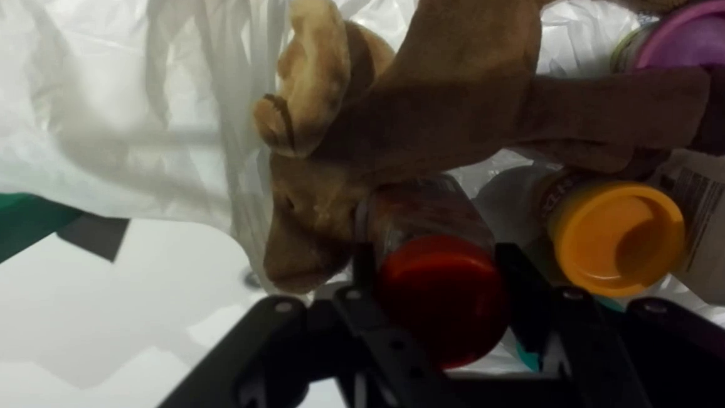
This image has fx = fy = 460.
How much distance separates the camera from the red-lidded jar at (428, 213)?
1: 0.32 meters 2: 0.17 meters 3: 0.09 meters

2

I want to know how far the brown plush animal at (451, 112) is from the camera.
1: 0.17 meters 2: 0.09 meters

1

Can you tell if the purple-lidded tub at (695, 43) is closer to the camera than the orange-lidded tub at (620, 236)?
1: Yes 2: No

1

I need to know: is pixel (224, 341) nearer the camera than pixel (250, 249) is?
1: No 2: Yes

2

